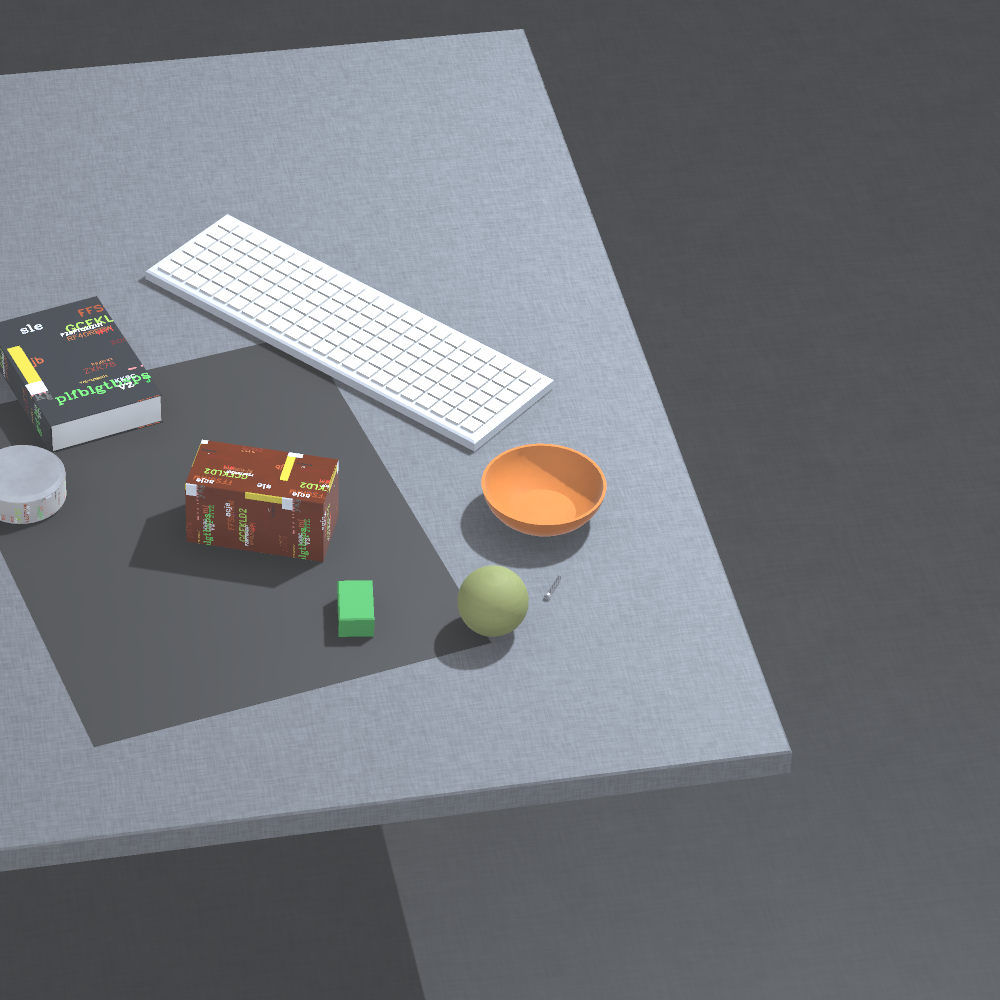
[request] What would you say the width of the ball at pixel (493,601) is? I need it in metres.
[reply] 0.07 m
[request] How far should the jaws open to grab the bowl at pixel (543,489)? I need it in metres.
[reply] 0.12 m
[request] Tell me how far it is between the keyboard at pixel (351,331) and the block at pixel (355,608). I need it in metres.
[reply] 0.43 m
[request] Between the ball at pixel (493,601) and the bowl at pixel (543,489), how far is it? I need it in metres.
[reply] 0.23 m
